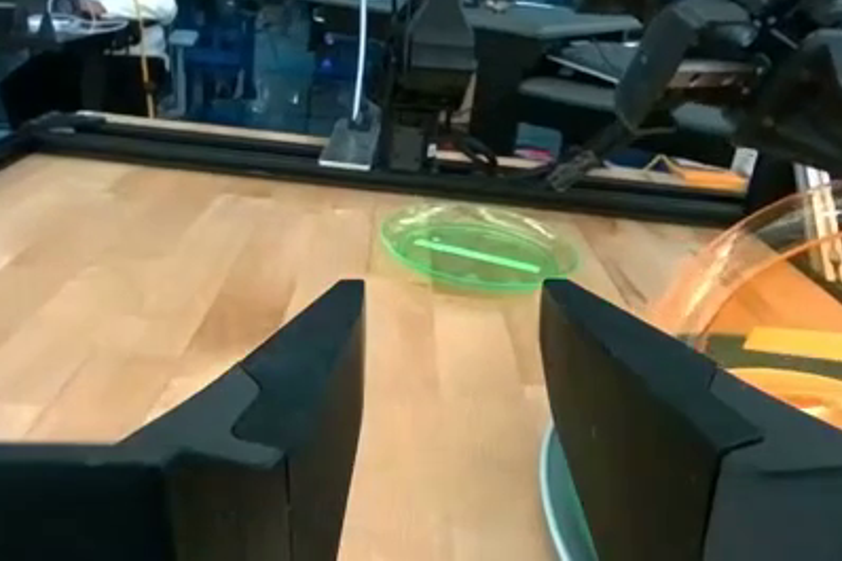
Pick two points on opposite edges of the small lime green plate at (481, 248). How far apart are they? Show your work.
Physical span ≈ 15.6 cm
Edges: (382, 234), (574, 264)
Span in pixels = √((574 − 382)² + (264 − 234)²) = 194 px
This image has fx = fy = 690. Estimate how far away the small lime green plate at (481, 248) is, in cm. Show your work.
Depth = focal length × physical span ÷ span in pixels = 690 × 15.6 ÷ 194 = 55.5 cm
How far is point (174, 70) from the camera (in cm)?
247.0
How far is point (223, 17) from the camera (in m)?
3.394
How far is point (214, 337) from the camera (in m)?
0.392
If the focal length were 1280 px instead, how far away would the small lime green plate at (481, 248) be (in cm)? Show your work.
Depth = focal length × physical span ÷ span in pixels = 1280 × 15.6 ÷ 194 = 102.9 cm
